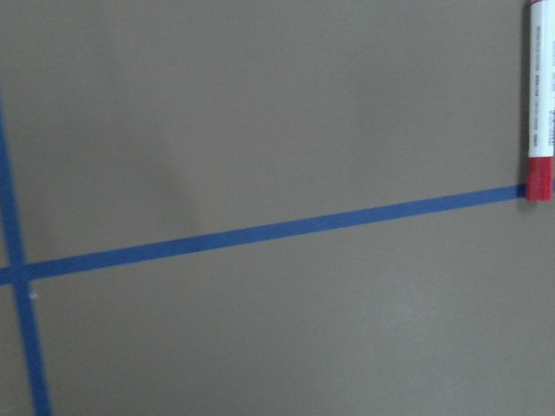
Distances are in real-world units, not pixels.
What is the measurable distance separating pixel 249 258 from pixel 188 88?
10.7 cm

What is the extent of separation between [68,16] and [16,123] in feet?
0.21

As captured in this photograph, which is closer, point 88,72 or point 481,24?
point 88,72

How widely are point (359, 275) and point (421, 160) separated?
8.7 centimetres

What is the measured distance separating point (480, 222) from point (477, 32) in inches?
5.01

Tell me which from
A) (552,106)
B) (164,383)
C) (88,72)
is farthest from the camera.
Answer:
(552,106)

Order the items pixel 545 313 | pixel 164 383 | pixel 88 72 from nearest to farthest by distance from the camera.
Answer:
1. pixel 88 72
2. pixel 164 383
3. pixel 545 313

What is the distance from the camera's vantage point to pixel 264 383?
264 mm

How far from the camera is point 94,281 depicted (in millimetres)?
236

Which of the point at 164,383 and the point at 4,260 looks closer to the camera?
the point at 4,260

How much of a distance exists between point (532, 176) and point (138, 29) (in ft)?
0.90

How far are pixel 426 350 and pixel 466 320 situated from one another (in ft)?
0.12

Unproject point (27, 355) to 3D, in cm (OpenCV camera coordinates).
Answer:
(-14.8, 8.7, 23.7)

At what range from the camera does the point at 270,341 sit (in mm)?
259

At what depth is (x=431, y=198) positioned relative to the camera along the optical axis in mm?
272

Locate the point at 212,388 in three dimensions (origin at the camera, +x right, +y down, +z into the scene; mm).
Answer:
(-41, 115, 258)

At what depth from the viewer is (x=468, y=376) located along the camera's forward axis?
0.29 meters

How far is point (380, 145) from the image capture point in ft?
0.86

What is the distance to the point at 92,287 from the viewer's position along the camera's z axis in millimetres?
236

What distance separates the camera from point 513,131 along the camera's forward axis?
27.7 centimetres

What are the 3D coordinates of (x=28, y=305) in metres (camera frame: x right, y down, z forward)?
(-0.145, 0.056, 0.233)

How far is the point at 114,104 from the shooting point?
0.23m

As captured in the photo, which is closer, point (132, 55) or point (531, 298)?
point (132, 55)
